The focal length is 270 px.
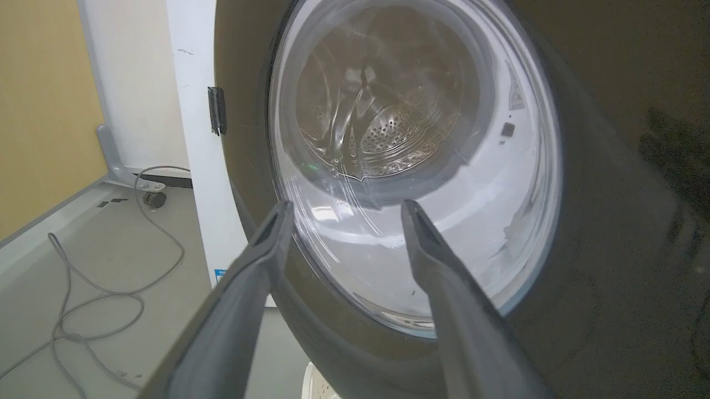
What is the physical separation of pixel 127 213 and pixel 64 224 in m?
0.164

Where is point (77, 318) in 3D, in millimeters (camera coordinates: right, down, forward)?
(-594, 276, 557)

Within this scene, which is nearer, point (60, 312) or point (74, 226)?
point (60, 312)

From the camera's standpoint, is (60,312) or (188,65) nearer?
(188,65)

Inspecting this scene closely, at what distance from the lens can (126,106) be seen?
2.847ft

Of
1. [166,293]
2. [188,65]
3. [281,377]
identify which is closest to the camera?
[188,65]

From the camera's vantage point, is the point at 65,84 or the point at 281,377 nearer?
the point at 281,377

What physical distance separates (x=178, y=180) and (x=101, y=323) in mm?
561

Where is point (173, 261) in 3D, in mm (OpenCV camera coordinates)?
(-478, 188, 723)

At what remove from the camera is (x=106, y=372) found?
478 millimetres

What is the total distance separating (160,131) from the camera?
36.14 inches

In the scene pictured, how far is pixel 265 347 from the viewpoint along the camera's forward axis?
21.85 inches

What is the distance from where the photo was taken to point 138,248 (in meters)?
0.749

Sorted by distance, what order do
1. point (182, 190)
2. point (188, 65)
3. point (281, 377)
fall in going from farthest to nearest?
point (182, 190) > point (281, 377) > point (188, 65)

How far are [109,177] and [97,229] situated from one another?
20.2cm

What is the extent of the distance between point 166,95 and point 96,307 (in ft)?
2.087

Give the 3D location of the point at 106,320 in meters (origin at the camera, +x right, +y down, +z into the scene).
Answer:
(-0.530, 0.280, 0.562)

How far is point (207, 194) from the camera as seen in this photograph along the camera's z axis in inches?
17.79

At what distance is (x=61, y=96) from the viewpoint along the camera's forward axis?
0.703m

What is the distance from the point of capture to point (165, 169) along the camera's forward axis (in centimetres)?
98.4

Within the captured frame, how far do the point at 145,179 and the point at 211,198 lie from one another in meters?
0.700

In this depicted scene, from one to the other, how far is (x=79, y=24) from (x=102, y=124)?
29.1 centimetres

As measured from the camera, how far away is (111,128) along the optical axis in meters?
0.897
